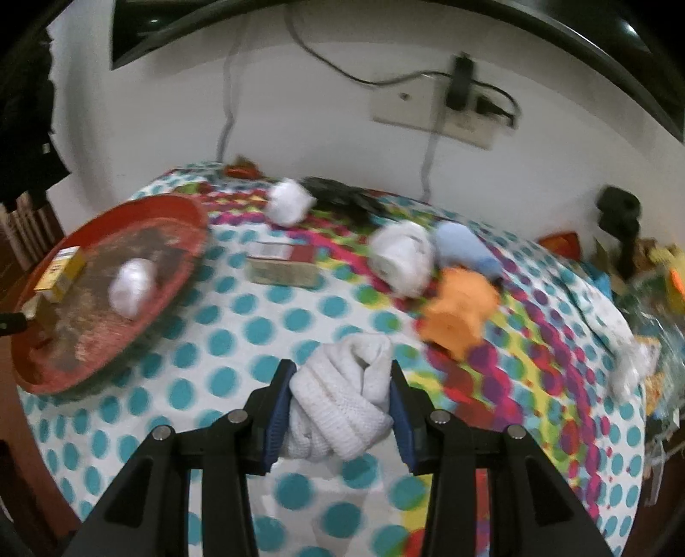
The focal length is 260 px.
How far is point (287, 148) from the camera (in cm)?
38.1
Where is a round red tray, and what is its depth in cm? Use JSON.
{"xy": [162, 229], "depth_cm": 30.4}
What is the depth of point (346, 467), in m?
0.135
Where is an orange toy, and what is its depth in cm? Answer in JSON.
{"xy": [467, 300], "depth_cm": 17.5}
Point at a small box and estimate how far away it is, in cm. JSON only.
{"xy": [272, 262], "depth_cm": 21.9}
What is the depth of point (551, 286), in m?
0.260
